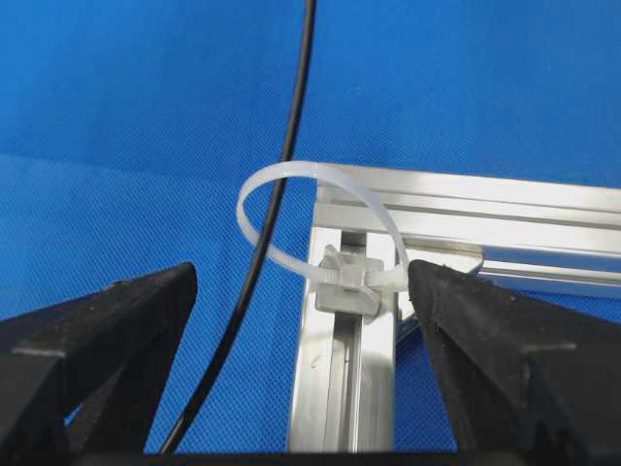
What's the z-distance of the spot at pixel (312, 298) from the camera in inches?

7.6 inches.

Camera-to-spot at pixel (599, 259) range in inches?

7.9 inches.

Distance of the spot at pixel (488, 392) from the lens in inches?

4.8 inches.

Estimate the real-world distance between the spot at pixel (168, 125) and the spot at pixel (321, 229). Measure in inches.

3.8 inches.

